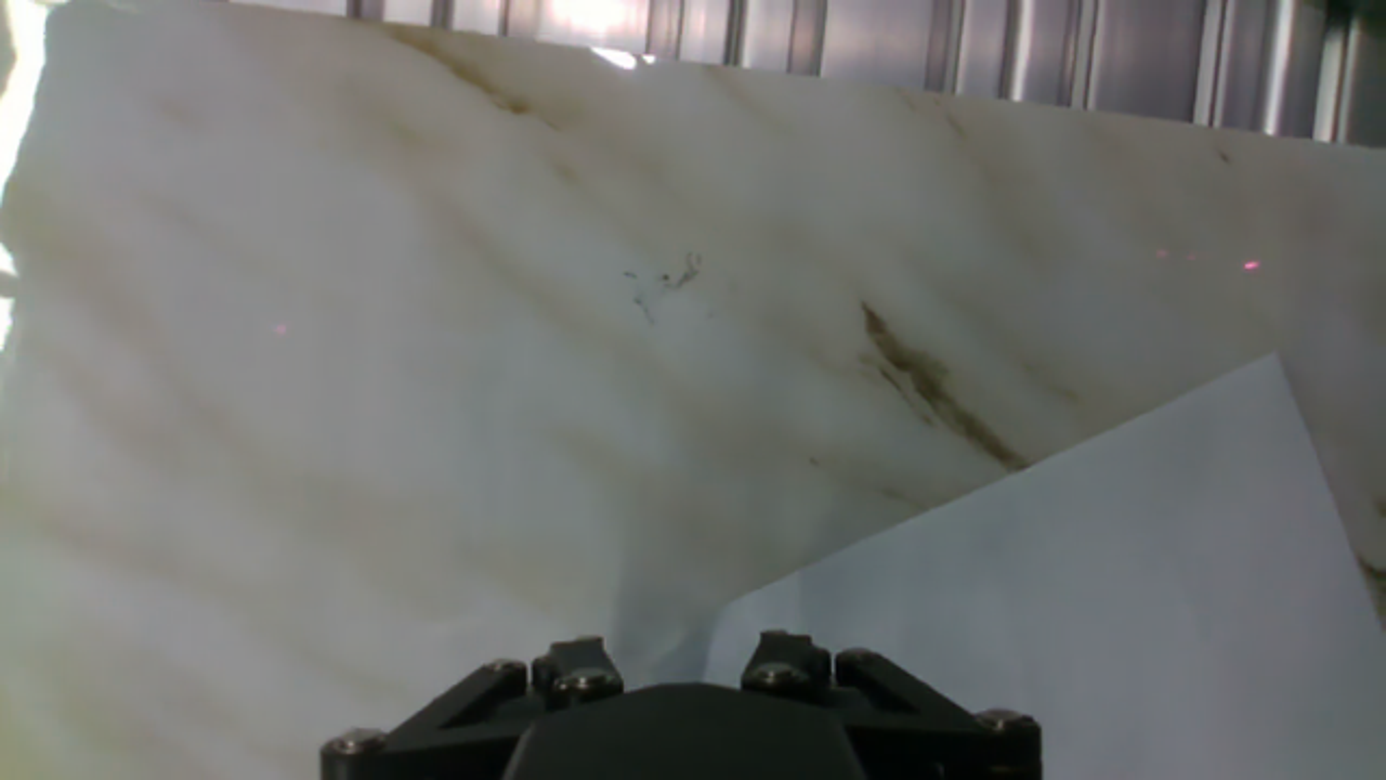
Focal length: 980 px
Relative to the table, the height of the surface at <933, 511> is 0mm.
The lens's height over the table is 270mm.
